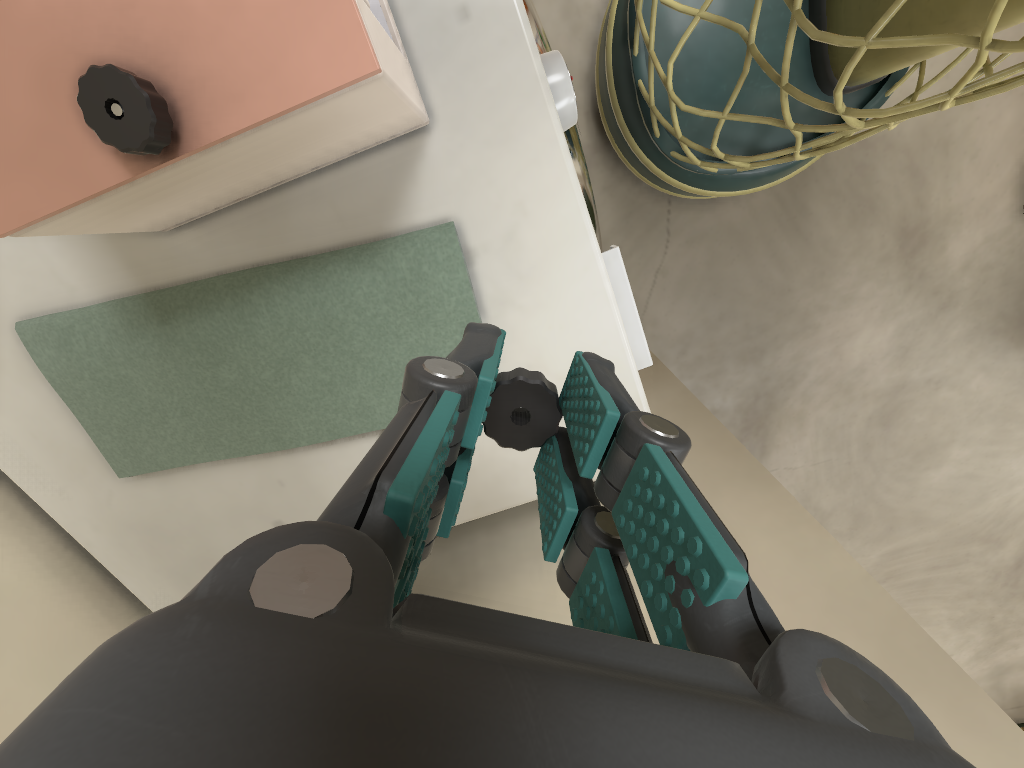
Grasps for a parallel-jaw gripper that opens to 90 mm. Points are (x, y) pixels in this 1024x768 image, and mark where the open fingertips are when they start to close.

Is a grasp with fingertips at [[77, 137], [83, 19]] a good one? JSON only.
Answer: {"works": false, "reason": "slips"}

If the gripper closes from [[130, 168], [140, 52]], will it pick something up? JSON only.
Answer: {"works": true}

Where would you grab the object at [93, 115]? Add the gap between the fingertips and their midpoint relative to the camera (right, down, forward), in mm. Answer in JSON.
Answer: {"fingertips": [[132, 38], [147, 185]], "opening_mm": 51, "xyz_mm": [-149, -107, 160]}

